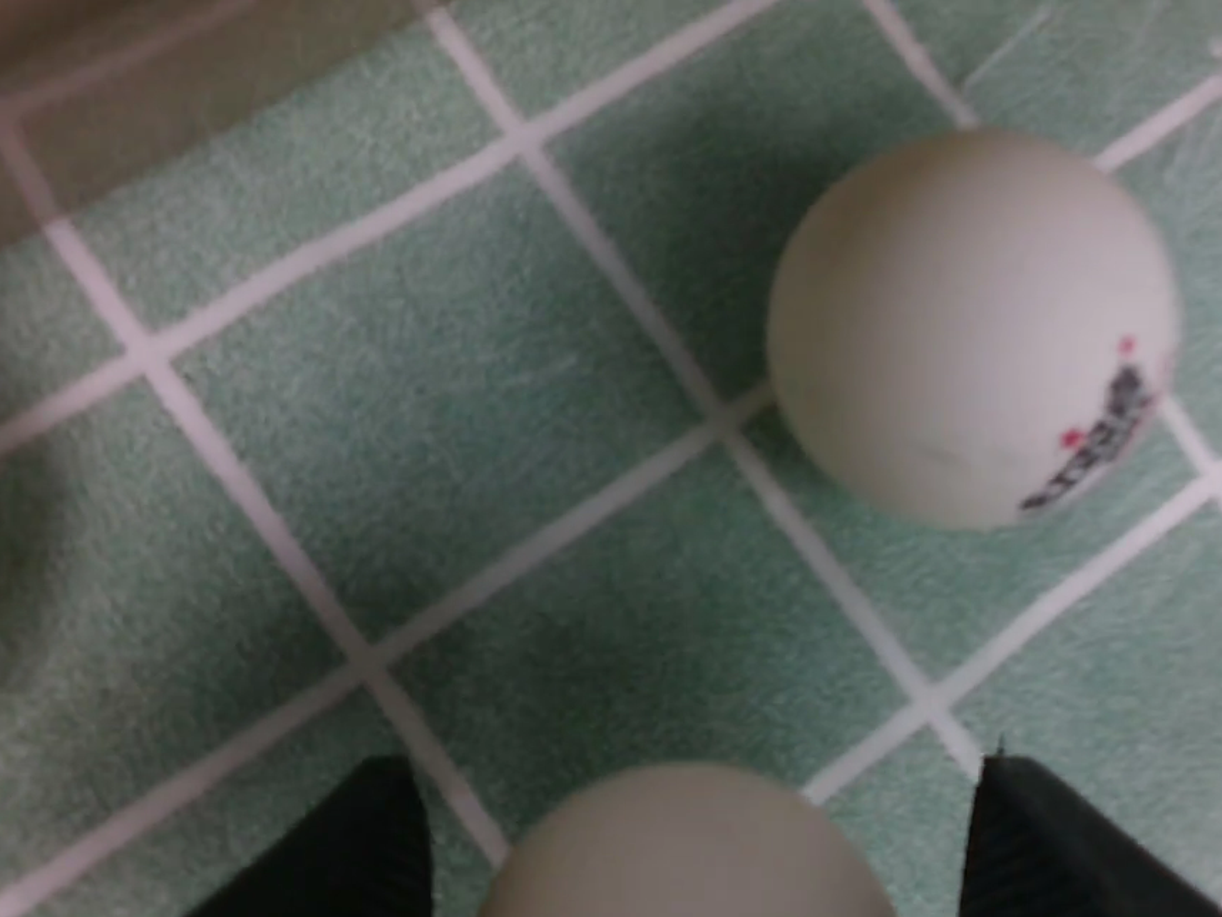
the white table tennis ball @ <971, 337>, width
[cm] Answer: ~3.8 centimetres
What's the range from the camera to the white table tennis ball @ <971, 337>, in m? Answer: ~0.118 metres
